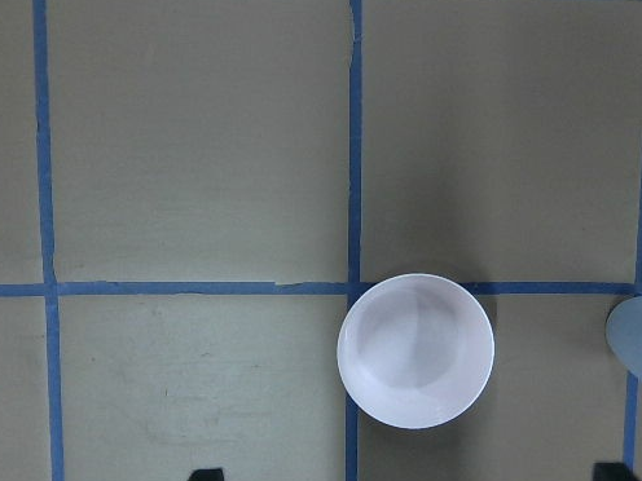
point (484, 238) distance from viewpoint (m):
0.486
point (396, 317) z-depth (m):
0.488
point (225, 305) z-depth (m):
0.489
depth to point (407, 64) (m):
0.476
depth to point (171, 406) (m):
0.495
